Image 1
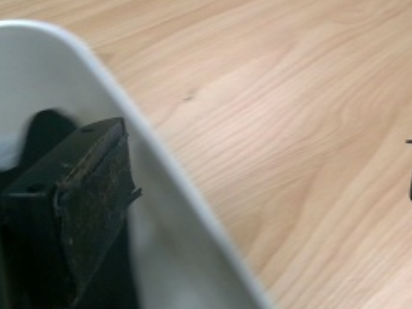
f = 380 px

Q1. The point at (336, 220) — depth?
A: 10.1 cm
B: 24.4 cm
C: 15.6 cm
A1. B

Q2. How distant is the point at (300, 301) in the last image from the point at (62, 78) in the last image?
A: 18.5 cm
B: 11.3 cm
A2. A

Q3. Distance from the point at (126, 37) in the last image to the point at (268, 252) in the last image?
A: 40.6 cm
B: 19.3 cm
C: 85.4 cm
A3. B

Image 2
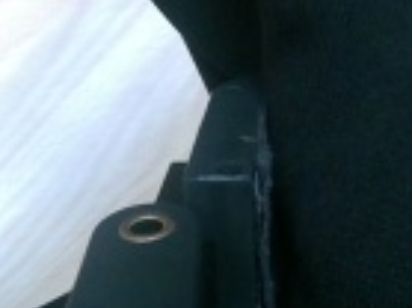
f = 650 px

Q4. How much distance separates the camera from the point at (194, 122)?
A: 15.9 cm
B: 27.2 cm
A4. B

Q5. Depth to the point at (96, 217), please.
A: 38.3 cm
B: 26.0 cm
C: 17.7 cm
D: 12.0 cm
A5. B

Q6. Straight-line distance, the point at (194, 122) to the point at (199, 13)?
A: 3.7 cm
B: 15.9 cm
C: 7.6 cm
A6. B

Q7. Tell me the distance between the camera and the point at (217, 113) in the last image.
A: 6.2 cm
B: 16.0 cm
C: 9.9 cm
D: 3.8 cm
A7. C

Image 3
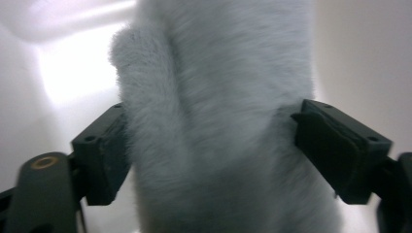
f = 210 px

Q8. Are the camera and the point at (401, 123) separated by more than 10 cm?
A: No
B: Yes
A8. B

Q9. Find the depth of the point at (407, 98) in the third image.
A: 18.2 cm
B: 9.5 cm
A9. A

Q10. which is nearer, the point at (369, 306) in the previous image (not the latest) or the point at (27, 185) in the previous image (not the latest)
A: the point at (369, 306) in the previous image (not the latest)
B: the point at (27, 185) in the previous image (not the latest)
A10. A

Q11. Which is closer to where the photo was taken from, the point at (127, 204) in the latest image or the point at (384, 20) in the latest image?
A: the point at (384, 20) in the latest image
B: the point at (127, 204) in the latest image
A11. B

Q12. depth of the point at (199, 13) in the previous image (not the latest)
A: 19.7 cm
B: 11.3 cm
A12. B

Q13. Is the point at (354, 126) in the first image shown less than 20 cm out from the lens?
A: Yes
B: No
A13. B

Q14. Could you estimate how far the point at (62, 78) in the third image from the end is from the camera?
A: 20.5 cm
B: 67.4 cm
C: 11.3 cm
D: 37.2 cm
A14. A

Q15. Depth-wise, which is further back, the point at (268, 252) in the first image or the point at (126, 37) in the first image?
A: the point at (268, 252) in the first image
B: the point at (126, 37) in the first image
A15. B

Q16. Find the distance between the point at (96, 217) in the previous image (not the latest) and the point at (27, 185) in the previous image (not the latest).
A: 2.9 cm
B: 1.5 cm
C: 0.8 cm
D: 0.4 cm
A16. A

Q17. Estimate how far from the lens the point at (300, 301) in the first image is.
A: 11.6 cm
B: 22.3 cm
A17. B

